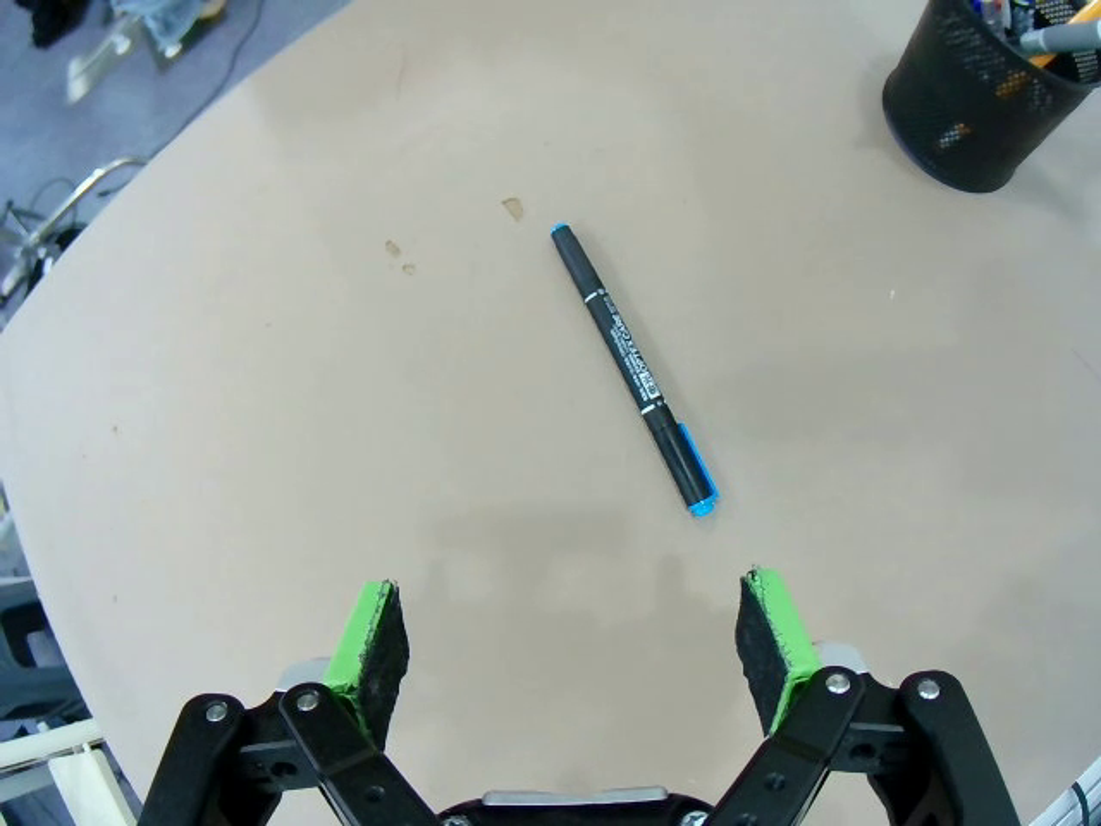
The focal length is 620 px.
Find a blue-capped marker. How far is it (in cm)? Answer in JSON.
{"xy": [671, 437], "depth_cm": 23.6}
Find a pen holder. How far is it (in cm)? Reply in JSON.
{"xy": [969, 107], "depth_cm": 18.7}
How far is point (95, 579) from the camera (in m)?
0.282
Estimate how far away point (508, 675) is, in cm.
24.4
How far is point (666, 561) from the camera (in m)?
0.240
